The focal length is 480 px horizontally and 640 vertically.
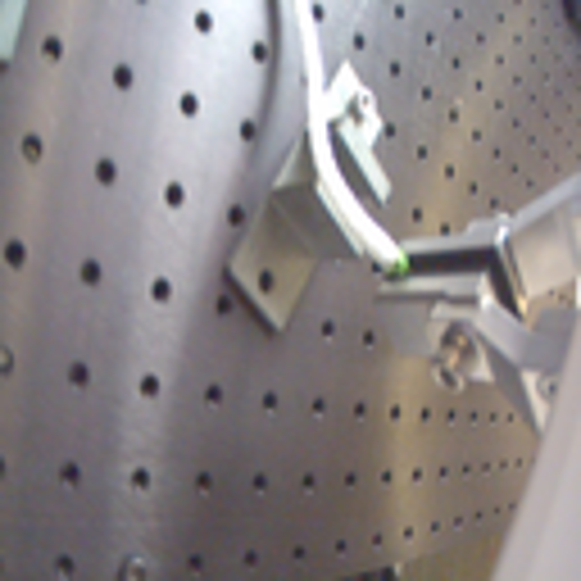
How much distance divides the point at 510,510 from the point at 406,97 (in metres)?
0.237

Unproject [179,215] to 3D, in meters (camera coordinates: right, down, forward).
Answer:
(-0.039, -0.020, 0.159)

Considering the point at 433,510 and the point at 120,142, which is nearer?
the point at 120,142

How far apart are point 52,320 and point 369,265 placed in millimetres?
135

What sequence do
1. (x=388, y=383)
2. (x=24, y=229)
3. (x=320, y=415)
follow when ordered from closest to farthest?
1. (x=24, y=229)
2. (x=320, y=415)
3. (x=388, y=383)

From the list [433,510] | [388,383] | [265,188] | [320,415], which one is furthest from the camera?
[433,510]

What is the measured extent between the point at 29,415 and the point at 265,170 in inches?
4.19

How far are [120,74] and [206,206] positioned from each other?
47 millimetres

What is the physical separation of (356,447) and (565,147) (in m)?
0.280

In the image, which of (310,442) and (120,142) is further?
(310,442)

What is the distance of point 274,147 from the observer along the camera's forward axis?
0.591 feet

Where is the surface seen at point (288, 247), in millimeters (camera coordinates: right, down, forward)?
(-3, -13, 182)

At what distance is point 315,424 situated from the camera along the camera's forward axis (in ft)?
0.651

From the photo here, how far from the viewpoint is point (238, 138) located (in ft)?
0.560

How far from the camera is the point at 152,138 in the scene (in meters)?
0.151

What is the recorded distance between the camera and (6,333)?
12.6 cm

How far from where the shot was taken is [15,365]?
128 millimetres

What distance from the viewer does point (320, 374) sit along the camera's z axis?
7.82 inches

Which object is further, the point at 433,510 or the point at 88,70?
the point at 433,510

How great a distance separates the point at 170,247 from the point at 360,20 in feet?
0.394

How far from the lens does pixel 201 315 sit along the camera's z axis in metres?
0.165

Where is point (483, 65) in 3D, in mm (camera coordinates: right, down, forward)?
(117, -106, 268)

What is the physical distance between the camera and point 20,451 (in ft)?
0.422
